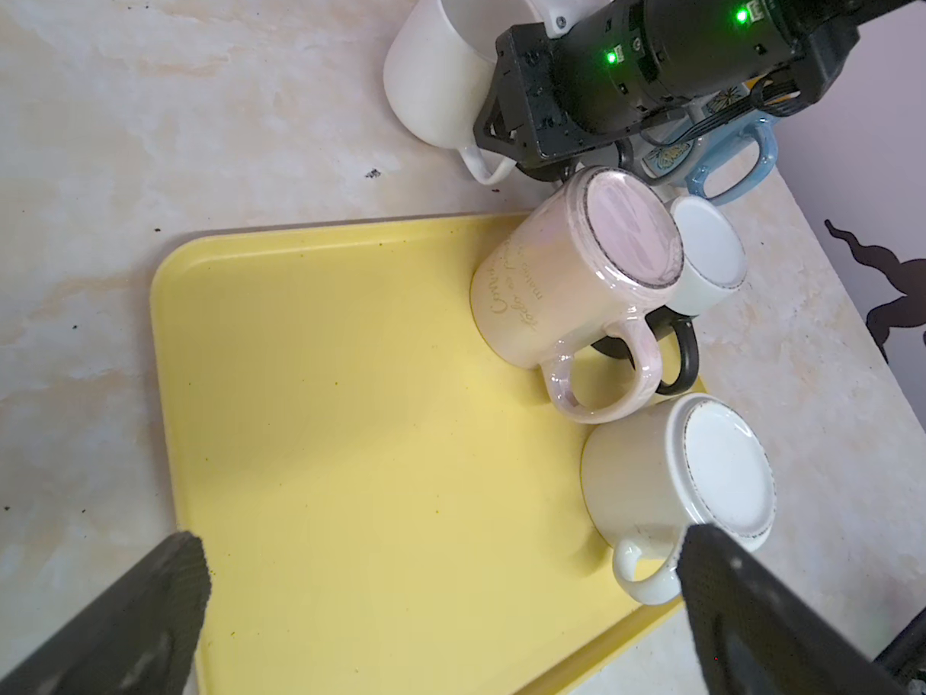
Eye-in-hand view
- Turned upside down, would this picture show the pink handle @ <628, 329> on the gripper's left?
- Yes.
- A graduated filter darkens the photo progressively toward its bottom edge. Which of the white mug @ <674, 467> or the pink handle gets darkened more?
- The white mug.
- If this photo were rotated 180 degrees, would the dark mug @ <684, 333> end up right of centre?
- No.
